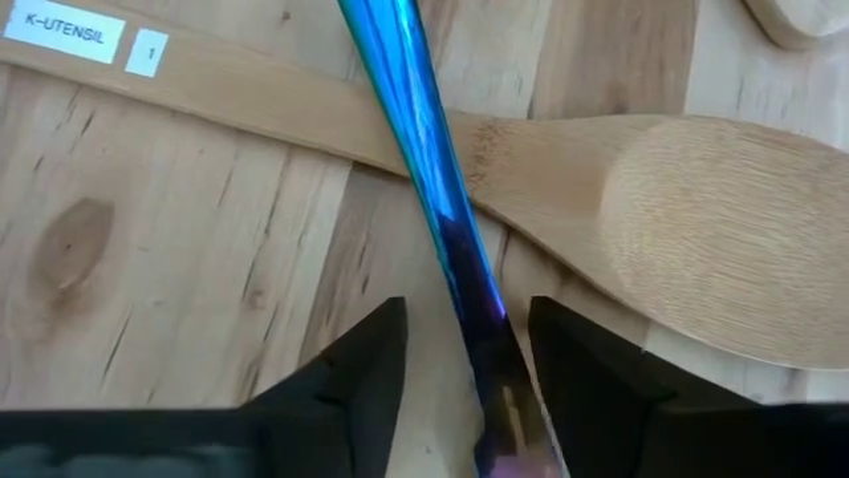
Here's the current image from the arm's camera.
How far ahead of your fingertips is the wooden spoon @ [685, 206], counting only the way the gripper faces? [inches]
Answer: 0.4 in
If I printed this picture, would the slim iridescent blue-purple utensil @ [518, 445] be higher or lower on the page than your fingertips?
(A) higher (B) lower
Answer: B
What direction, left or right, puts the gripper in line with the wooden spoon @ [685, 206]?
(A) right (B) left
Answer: A
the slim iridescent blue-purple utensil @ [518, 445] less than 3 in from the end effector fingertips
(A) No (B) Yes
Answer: B
